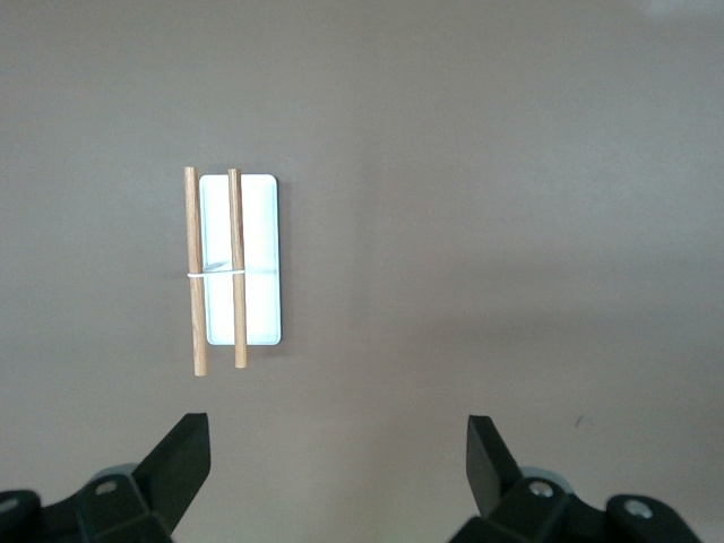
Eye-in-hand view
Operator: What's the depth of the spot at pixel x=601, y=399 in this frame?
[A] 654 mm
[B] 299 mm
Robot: [A]
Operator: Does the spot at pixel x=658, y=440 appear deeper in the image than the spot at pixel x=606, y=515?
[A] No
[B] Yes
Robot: [B]
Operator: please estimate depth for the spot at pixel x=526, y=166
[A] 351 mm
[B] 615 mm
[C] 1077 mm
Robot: [B]
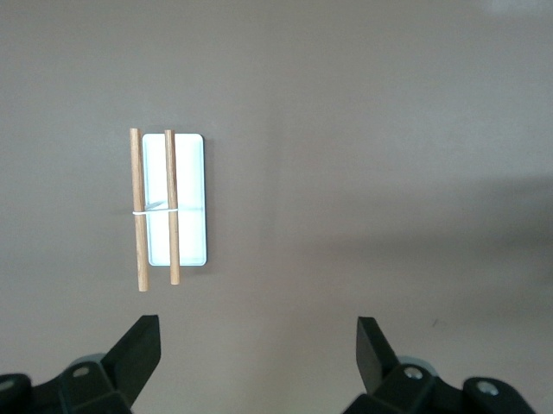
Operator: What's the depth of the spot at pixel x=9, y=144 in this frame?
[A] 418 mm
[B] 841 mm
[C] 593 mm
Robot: [C]
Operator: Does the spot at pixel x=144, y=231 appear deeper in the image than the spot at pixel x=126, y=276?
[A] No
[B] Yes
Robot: [A]
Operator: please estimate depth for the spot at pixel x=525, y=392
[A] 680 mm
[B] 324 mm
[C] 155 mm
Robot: [A]
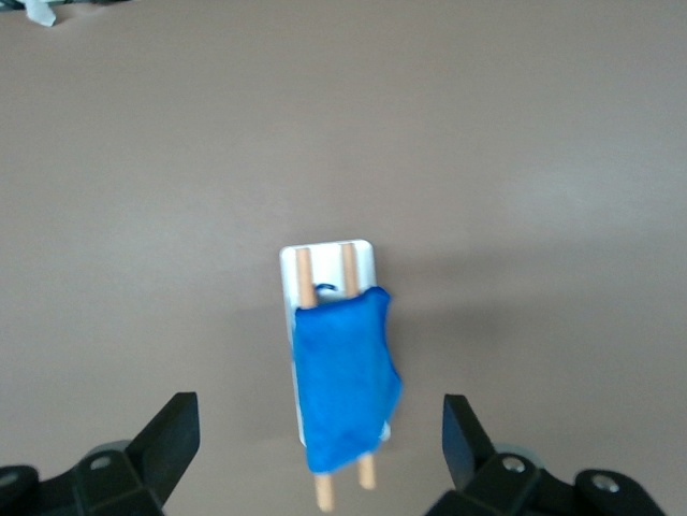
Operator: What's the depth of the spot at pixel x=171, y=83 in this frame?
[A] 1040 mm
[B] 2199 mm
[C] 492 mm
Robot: [C]
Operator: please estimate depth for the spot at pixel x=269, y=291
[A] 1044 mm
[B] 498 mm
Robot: [B]
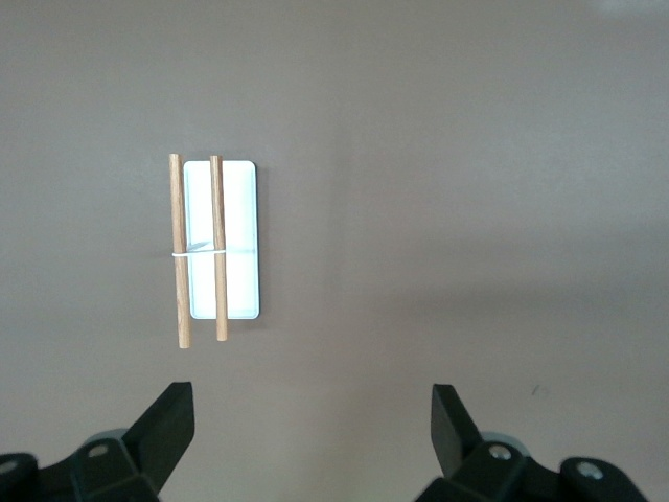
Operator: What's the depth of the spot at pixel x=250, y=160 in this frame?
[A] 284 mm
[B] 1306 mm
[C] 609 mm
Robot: [C]
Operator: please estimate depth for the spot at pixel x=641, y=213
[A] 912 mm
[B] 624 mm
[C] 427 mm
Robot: [B]
